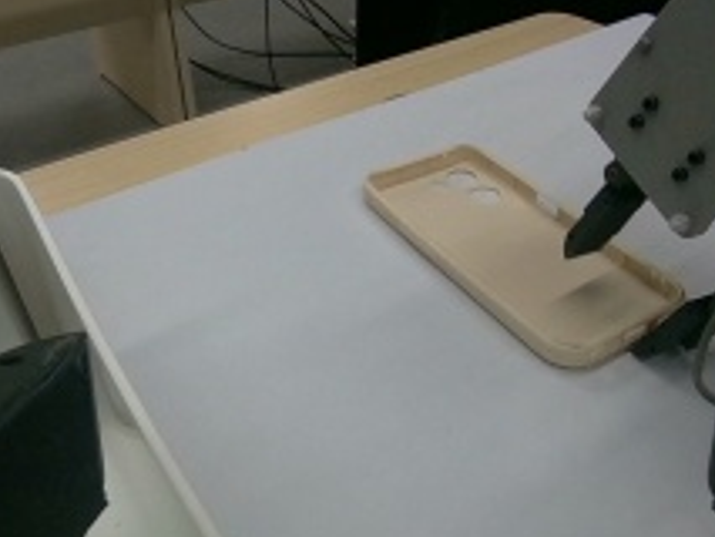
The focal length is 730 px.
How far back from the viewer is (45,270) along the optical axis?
23.7 centimetres

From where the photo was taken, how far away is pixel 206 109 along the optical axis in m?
1.950

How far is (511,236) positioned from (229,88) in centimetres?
179.4

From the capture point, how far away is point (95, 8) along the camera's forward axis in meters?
1.606

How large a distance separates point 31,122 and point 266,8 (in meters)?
0.756

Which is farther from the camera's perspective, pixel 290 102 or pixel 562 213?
pixel 290 102

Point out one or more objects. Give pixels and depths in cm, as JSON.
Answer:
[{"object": "case", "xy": [495, 233], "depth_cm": 38.6}]

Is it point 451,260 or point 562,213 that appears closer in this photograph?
point 451,260

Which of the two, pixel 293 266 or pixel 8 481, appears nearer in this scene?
pixel 8 481

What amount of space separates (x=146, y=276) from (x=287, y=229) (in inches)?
3.06

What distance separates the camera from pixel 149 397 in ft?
0.959

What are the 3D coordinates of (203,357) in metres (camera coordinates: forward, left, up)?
(0.312, 0.067, -0.039)

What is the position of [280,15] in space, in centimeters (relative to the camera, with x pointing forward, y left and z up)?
(224.6, 23.5, 76.2)

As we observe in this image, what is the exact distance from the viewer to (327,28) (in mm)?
2134

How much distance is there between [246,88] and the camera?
6.742 ft

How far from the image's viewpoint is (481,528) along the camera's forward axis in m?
0.245

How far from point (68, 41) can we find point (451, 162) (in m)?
2.332

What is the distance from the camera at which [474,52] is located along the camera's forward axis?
63.5 cm
